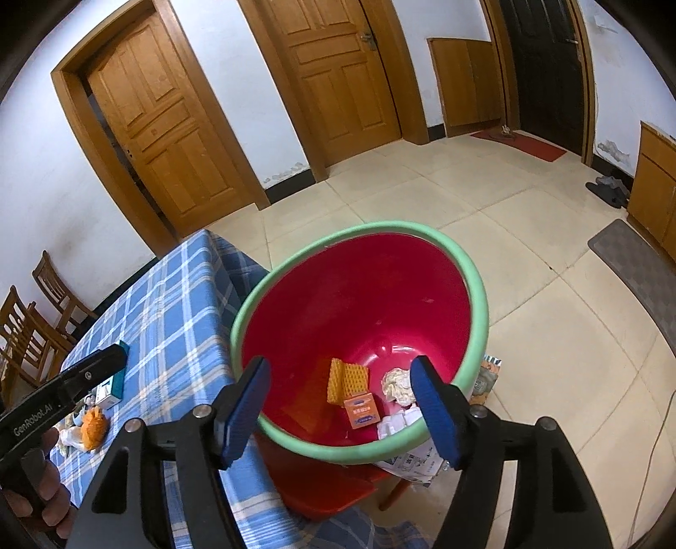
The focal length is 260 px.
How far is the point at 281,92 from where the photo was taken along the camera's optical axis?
1.21 metres

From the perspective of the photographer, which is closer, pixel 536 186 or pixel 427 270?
pixel 427 270

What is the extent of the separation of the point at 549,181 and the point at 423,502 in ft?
5.47

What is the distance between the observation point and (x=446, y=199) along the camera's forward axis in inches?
45.94

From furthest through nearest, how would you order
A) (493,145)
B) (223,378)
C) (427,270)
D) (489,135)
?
(489,135)
(493,145)
(427,270)
(223,378)

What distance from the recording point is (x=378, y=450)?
5.84 inches

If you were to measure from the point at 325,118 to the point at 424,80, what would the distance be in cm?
81.8

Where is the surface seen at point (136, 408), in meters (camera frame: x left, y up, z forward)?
(0.215, -0.122, 0.193)

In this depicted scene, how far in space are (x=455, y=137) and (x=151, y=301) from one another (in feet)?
7.43

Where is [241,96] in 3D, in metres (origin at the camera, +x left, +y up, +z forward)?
(0.581, 1.181, 1.142)

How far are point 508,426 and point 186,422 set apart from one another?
4.20 inches

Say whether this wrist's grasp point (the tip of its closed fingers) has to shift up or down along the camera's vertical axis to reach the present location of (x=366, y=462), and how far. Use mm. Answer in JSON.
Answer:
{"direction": "down", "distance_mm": 83}

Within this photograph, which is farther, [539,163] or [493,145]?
[493,145]

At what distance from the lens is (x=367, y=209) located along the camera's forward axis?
130.2cm

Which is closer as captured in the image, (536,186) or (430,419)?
(430,419)

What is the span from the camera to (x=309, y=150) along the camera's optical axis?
1540mm

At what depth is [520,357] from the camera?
0.59 metres

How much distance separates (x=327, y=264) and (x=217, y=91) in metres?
1.55

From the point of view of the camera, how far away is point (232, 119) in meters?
1.22

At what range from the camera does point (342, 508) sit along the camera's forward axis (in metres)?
0.18

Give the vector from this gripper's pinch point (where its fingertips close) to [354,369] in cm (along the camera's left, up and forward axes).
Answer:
(-2.5, -9.0, 28.9)

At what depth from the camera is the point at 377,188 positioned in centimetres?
142.0

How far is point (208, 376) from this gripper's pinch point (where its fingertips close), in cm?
13.2

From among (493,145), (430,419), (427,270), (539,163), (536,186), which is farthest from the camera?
(493,145)

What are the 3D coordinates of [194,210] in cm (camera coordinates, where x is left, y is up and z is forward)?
(115.3, 66.2, 177.0)

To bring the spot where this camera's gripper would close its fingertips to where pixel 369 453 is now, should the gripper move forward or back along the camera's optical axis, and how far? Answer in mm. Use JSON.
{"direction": "forward", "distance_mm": 20}

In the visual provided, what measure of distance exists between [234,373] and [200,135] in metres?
1.87
